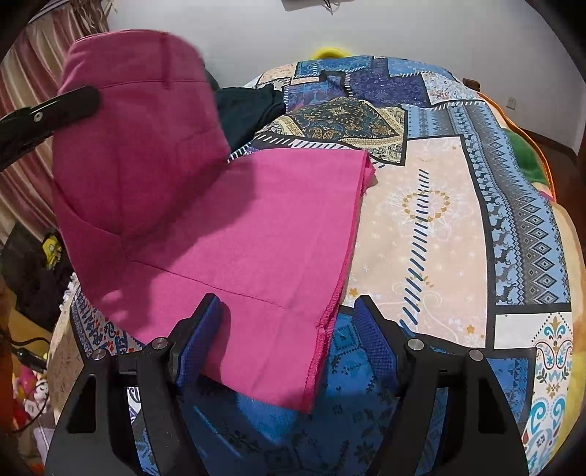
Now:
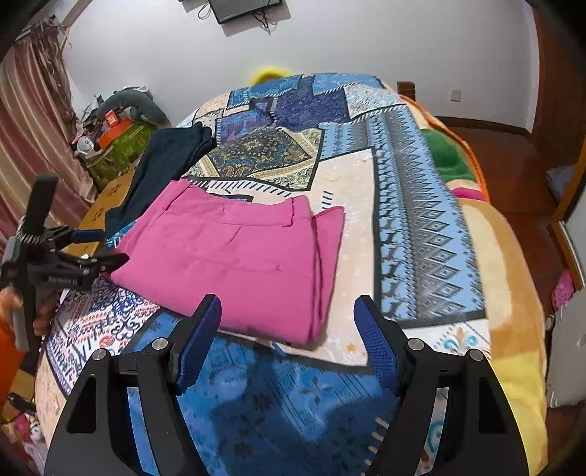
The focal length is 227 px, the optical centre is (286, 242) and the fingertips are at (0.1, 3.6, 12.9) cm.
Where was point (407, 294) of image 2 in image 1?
[517, 279]
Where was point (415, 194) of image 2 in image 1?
[510, 188]
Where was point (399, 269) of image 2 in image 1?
[510, 255]
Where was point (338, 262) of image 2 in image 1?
[451, 241]
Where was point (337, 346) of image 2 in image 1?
[459, 327]
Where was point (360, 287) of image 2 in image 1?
[476, 268]
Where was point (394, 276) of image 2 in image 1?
[505, 261]
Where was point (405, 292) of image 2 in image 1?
[515, 278]
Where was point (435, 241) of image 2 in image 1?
[535, 234]
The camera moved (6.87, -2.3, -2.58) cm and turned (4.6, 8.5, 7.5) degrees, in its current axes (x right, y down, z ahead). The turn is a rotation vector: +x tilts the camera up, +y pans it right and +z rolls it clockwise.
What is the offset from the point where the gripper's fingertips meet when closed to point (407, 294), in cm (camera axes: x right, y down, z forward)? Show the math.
In image 1: (517, 279)
Lens distortion: too large to triangulate
Depth by eye ≈ 14.7 cm
Right of the camera ≈ 8.9 cm
Down from the camera ≈ 3.8 cm
Offset = (right, down, depth) - fingertips = (8.9, 3.8, 14.7) - (0.1, 3.6, 12.9) = (8.8, 0.2, 1.8) cm
Between the fingers? no
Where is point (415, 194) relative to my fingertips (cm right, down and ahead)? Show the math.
In image 1: (510, 188)
Lens distortion: too large to triangulate
Depth by eye ≈ 20.8 cm
Right of the camera ≈ 13.7 cm
Down from the camera ≈ -5.1 cm
Offset = (right, down, depth) - fingertips = (13.7, -5.1, 20.8) - (0.1, 3.6, 12.9) = (13.6, -8.7, 7.9) cm
Between the fingers? no
